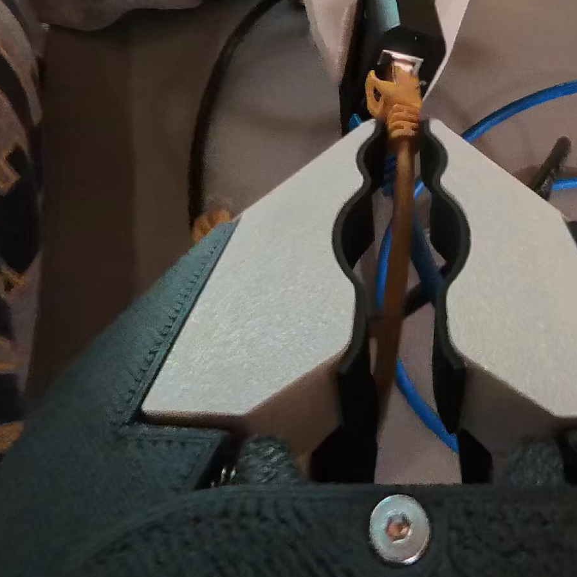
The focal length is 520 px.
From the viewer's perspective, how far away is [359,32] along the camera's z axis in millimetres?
155

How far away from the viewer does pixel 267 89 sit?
0.939ft

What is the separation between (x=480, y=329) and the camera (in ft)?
0.243

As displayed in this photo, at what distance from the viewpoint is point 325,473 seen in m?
0.245

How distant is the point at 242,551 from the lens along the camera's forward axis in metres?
0.058

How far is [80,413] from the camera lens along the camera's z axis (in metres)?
0.077

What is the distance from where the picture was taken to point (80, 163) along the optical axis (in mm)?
289
